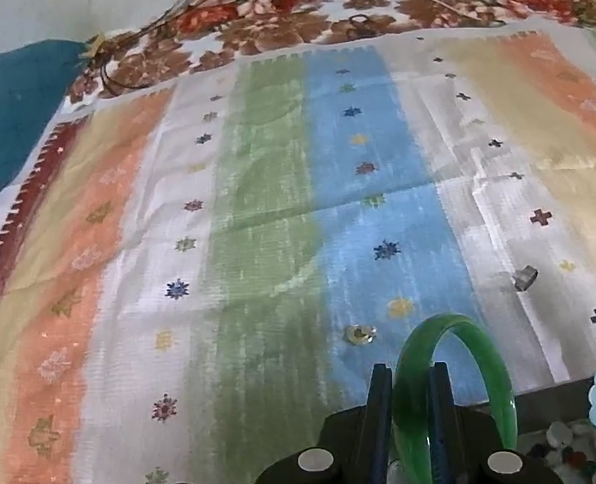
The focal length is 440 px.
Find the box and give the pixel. (573, 464)
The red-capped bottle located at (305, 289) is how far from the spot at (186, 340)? This photo doesn't show any red-capped bottle.
